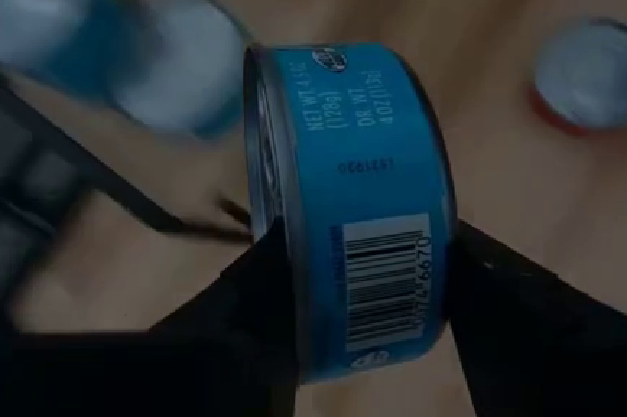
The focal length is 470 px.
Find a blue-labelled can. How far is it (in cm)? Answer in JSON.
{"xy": [350, 172], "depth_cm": 8.8}
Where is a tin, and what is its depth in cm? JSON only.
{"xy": [597, 65], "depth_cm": 34.0}
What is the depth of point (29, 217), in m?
0.472
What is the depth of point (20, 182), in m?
0.483
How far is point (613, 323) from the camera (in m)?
0.062
